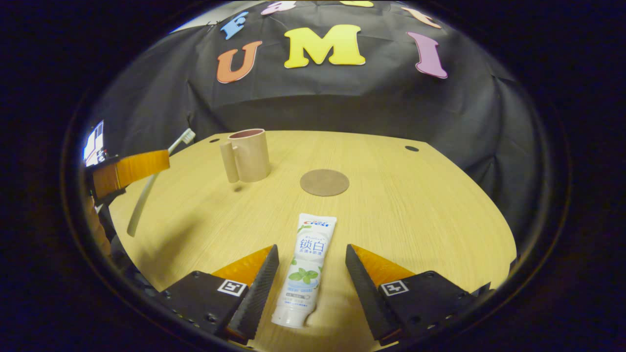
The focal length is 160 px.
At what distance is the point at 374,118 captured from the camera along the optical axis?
0.56 m

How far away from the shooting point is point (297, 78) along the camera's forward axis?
1.770 feet

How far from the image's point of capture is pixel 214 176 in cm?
32.8

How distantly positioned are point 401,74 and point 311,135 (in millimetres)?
484

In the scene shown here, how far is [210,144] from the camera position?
0.57 meters

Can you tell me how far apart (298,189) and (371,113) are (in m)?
0.49

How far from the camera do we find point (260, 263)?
10.4 cm

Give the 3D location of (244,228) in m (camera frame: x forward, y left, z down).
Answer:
(0.200, 0.101, 0.079)

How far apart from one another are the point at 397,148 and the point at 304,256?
484 mm

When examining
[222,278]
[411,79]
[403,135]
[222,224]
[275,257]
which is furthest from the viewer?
[403,135]

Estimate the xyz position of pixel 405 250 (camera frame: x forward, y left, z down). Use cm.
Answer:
(15.8, -11.7, 10.3)

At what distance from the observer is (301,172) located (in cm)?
34.3

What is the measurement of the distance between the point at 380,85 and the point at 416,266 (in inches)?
25.39

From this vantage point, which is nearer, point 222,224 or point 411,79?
point 222,224

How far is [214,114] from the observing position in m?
0.69

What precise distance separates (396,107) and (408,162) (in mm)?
305

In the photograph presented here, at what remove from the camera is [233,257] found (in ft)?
0.50

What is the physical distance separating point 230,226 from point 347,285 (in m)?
0.18

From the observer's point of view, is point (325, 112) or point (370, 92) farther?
point (325, 112)

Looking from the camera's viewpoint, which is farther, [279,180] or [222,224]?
[279,180]

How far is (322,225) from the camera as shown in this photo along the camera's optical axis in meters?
0.19

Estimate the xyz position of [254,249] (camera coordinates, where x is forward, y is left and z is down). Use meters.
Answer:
(0.169, 0.077, 0.100)

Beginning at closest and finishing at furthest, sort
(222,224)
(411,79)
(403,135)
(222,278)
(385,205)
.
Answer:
(222,278) < (222,224) < (385,205) < (411,79) < (403,135)
